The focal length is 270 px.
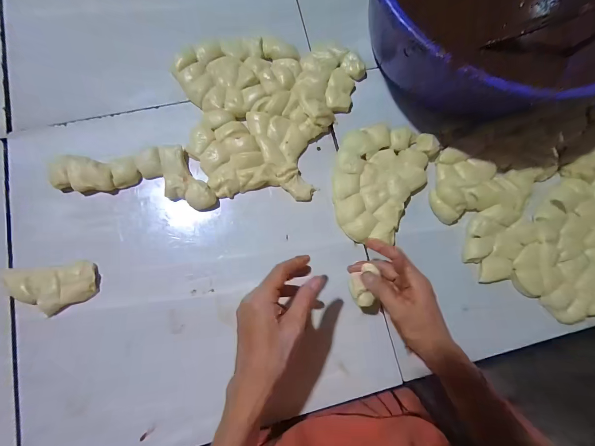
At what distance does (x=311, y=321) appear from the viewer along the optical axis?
0.379m

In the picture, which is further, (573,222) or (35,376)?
(573,222)

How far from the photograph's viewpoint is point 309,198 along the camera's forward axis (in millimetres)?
415

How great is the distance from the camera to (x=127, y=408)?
0.387 m

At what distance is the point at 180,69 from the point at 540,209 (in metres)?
0.621

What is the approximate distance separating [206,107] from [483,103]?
0.441 m

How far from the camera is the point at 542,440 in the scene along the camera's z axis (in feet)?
0.885

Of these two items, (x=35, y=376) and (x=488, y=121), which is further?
(x=488, y=121)

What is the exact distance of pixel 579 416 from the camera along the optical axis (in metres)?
0.588

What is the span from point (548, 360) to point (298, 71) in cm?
88.6

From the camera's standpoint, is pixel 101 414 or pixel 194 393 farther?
pixel 194 393

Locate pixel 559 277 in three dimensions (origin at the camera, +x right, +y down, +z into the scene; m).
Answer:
(0.399, 0.083, 0.404)

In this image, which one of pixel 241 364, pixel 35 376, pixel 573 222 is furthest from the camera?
pixel 573 222

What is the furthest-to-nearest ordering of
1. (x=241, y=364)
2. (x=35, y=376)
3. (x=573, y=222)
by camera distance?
(x=573, y=222) → (x=35, y=376) → (x=241, y=364)

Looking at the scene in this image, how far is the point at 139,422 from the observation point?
1.294ft

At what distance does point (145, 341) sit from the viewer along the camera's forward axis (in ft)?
1.356

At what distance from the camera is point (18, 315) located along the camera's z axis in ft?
1.183

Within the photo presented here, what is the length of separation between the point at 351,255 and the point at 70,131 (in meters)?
0.512

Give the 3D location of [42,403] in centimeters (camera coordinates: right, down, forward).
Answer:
(-33.2, 23.5, 34.7)

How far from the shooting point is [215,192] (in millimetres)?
405

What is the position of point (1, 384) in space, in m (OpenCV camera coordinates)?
(-0.386, 0.210, 0.347)

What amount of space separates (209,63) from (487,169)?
1.573 feet

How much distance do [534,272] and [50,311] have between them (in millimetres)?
690
